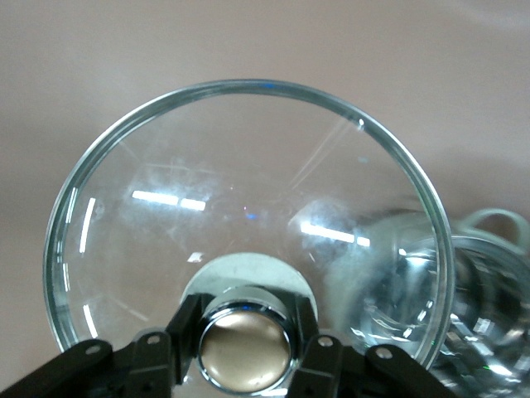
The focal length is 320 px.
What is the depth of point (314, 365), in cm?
9.7
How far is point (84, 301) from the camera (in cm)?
19.8
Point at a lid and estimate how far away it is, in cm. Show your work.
Pixel: (155, 201)
Opposite edges: (53, 210), (447, 227)
Span in the image = sqrt((447 - 53)^2 + (227 - 210)^2) = 394 px
Actual span ≈ 23.3 cm
Distance from the camera = focal length * actual span / span in the image = 320 * 23.3 / 394 = 18.9 cm
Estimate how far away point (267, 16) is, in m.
0.449
